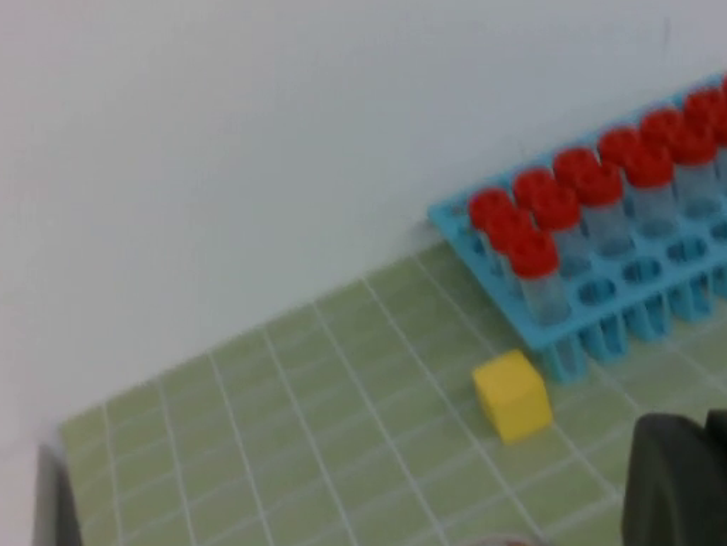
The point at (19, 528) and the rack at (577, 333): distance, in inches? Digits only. 16.5
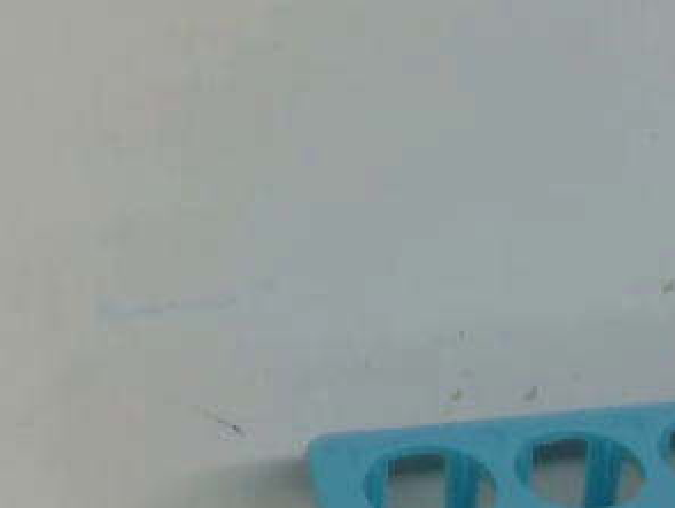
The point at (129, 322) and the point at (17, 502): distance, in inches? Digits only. 2.1
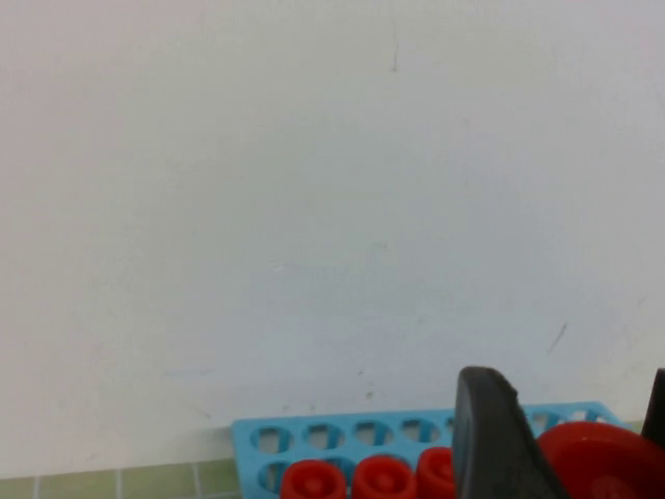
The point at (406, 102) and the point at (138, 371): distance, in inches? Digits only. 9.2
